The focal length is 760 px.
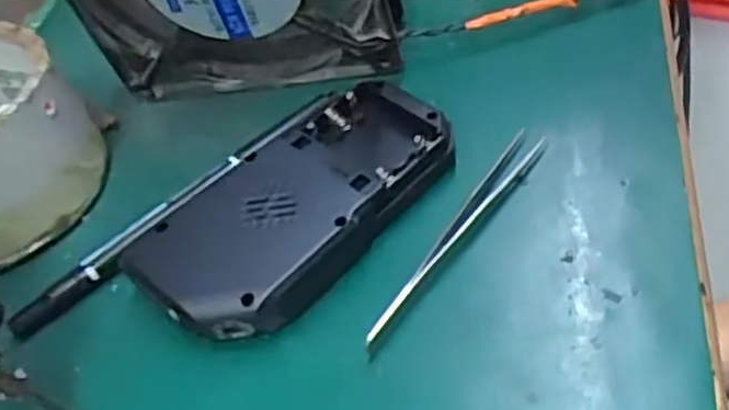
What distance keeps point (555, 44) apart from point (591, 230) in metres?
0.113

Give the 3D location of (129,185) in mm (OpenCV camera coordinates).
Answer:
(-90, -9, 340)

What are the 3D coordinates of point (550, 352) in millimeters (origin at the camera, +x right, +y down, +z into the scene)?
(61, 48, 247)

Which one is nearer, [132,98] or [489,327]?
[489,327]

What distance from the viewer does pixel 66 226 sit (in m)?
0.327

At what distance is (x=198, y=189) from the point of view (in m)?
0.311

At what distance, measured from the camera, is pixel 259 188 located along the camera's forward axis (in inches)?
11.56

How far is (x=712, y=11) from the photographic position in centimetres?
136.0

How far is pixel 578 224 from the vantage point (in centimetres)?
27.3

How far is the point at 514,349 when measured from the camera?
0.820 ft

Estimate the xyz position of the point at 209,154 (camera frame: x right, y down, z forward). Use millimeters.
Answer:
(-61, -22, 346)

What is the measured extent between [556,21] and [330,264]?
0.156 m

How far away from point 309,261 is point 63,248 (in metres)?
0.106

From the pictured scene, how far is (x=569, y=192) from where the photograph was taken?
0.932 ft

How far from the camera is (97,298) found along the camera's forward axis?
1.012 ft

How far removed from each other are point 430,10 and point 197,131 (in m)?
0.119

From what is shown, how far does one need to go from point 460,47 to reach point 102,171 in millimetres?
155

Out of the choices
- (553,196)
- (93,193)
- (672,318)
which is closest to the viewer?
(672,318)

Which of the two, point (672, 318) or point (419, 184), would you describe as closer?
point (672, 318)

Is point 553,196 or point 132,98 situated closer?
point 553,196

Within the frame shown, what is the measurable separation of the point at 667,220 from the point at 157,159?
212mm

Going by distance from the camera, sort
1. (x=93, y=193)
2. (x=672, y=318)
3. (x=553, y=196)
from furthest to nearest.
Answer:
(x=93, y=193) > (x=553, y=196) > (x=672, y=318)

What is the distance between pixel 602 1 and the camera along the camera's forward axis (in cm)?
33.7
